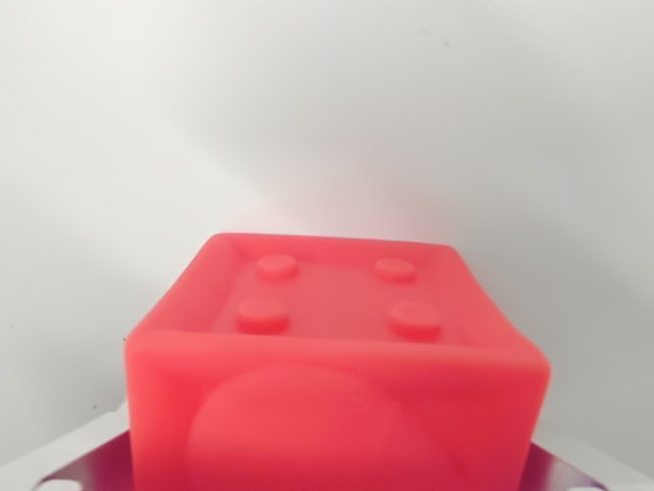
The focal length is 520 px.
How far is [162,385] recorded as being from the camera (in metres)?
0.07

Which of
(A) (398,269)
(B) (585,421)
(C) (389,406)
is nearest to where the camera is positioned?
(C) (389,406)

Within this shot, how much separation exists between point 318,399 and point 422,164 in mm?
60

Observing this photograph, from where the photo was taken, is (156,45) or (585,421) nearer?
(156,45)

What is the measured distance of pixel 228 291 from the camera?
0.276 feet

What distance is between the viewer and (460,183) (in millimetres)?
111

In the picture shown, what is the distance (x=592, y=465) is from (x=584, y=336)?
4.7 cm

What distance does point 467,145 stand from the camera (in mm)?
109

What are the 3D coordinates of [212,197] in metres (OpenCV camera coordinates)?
(-0.027, -0.011, 0.112)

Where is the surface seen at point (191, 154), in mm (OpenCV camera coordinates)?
(-30, -19, 109)

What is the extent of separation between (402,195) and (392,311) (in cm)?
4.1

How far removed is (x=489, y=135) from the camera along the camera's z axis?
10.9cm

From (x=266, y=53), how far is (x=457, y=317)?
64mm

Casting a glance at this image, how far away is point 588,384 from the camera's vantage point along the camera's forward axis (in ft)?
0.41

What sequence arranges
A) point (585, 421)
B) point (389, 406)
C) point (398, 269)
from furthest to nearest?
point (585, 421)
point (398, 269)
point (389, 406)

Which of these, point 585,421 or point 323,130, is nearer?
point 323,130

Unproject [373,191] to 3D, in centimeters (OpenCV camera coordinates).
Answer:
(0.8, -1.2, 11.2)

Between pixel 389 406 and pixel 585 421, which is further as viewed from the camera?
pixel 585 421

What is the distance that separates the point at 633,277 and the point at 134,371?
10.6 cm

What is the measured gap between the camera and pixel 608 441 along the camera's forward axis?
0.425 ft

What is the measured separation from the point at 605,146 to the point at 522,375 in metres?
0.06

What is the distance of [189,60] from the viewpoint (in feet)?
0.34

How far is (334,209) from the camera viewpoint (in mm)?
113
